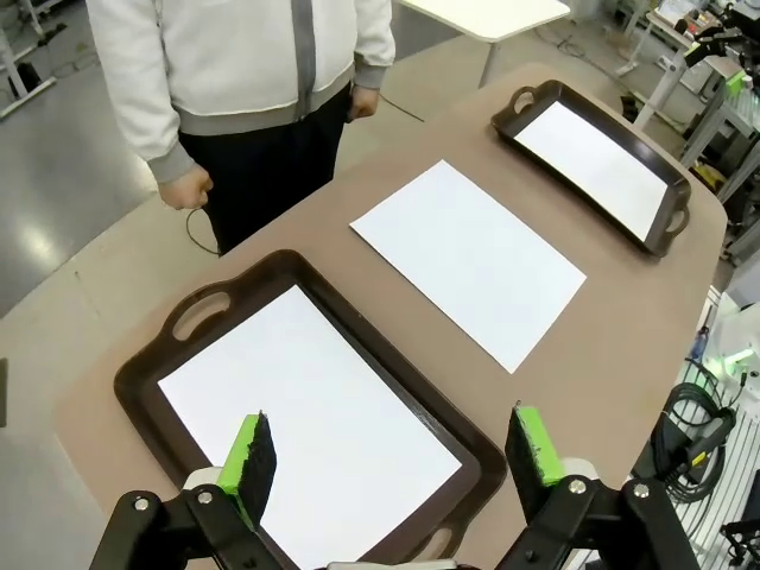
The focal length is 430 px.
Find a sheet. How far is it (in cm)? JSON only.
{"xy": [487, 270], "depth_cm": 58.5}
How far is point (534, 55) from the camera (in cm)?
232.9
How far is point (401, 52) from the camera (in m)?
2.198
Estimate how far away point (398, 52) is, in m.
2.189
